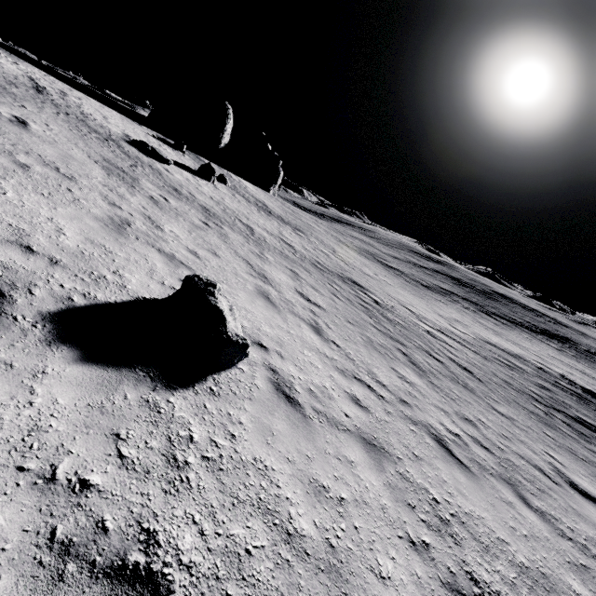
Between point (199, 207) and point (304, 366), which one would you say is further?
point (199, 207)

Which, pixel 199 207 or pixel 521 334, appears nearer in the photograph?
pixel 199 207

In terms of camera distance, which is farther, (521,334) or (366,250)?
(366,250)

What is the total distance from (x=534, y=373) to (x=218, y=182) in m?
28.2

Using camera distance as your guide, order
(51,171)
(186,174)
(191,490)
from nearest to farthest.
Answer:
(191,490), (51,171), (186,174)

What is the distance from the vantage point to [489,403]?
1116 cm

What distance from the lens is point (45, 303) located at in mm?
3879

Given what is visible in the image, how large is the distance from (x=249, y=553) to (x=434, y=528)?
308 centimetres

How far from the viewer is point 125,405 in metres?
3.27

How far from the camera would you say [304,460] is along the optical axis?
407 centimetres

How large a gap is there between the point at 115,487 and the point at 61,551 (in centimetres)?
52

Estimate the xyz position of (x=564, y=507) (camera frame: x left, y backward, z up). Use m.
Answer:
(-6.30, -7.04, -4.94)

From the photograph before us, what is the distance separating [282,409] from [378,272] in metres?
28.4

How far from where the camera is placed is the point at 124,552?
2.24m

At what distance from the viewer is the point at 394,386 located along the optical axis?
321 inches

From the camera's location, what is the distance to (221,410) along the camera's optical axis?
3.99m

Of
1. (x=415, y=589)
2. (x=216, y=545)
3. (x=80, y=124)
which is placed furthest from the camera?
(x=80, y=124)

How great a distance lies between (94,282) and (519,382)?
20222 millimetres

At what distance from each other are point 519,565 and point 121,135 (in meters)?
23.5

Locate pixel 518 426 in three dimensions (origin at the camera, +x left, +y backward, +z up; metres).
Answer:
(-7.71, -10.44, -4.52)

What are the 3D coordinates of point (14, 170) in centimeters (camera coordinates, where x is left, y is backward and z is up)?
(618, -649, 277)

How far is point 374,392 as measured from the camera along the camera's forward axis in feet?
23.5

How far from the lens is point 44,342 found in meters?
3.38
